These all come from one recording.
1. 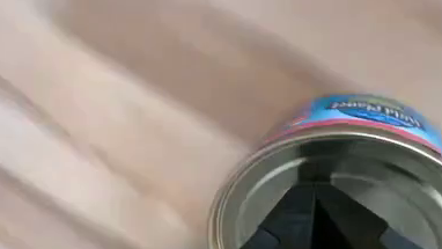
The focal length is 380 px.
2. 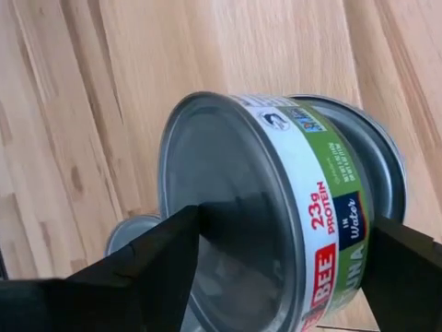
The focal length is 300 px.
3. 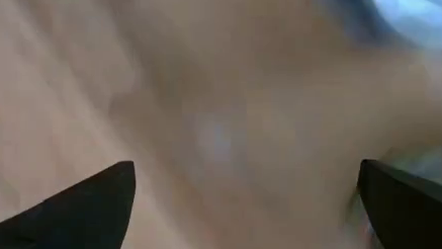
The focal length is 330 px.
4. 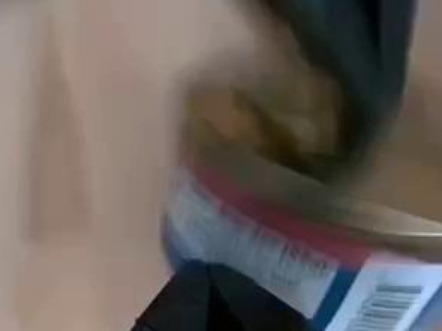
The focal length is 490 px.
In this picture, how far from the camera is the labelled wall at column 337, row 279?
106 mm
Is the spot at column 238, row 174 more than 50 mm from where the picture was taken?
yes
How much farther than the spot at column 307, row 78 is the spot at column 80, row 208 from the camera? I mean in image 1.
53 mm
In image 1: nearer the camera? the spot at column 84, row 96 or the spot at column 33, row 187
the spot at column 84, row 96
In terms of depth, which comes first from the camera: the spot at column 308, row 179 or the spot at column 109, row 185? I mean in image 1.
the spot at column 308, row 179
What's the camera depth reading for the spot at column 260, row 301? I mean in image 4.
83 mm
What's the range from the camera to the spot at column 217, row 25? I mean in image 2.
241 mm
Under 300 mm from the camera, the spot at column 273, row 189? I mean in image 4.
yes
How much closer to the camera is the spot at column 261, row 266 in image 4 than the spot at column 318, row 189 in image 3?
98 mm
